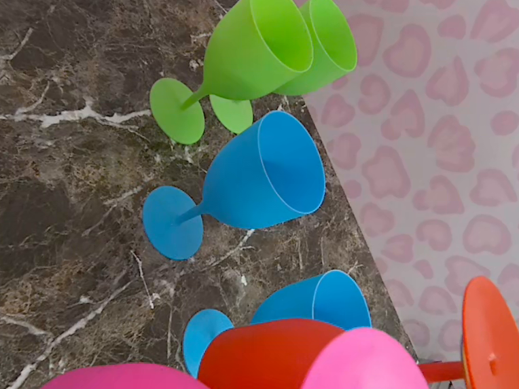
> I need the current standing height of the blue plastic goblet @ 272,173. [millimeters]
167
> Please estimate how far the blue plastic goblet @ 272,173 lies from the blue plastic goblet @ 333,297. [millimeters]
120
